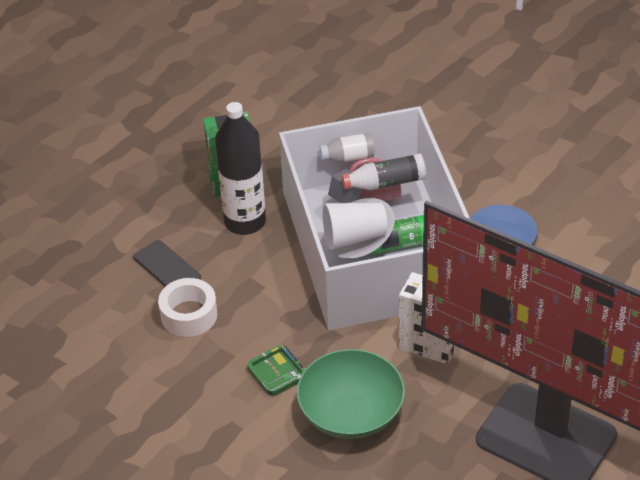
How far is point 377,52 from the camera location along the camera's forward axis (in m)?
3.60

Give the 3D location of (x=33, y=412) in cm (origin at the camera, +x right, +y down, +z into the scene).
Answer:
(-53.6, 32.3, 290.3)

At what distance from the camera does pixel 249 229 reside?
3198 millimetres

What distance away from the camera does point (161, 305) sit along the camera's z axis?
3.01m

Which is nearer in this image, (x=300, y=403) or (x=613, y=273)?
(x=300, y=403)

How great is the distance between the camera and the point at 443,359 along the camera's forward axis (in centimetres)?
294.5

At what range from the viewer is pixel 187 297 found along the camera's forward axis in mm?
3077

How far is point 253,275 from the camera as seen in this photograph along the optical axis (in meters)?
3.13

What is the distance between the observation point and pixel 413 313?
2889 mm

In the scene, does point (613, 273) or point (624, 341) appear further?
point (613, 273)

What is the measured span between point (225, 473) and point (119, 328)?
41.5 cm

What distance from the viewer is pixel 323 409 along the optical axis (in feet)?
9.44

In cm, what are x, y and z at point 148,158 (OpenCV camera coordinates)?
(-37.4, -17.8, 337.8)

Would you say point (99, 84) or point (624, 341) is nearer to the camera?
point (624, 341)

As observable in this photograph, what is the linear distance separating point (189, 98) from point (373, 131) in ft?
1.67

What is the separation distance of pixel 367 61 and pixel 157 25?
521 mm

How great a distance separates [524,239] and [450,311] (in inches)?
18.78
